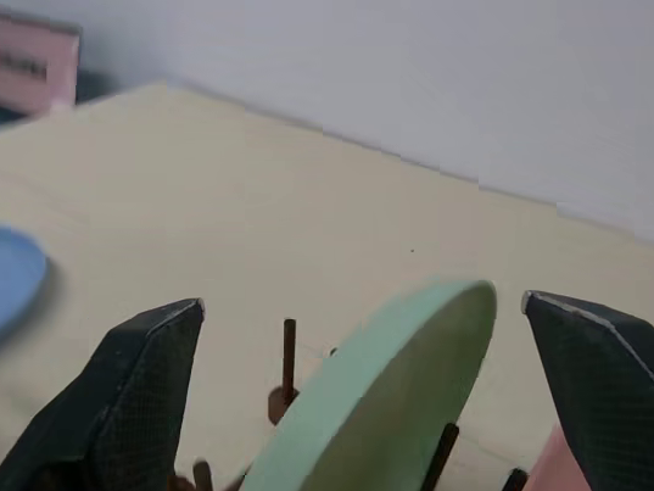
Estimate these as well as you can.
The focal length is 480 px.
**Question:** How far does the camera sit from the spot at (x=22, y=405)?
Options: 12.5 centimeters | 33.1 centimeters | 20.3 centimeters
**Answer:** 33.1 centimeters

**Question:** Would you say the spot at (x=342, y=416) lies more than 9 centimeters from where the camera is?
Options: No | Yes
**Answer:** Yes

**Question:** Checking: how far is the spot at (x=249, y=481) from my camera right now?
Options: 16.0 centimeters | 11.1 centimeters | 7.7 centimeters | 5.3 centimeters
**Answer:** 11.1 centimeters

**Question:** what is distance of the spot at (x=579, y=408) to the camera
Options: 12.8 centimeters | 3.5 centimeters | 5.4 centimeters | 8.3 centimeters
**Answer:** 8.3 centimeters

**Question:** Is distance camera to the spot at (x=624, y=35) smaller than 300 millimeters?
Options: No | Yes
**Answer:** No

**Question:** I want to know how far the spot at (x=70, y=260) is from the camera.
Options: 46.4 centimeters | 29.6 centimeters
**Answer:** 46.4 centimeters

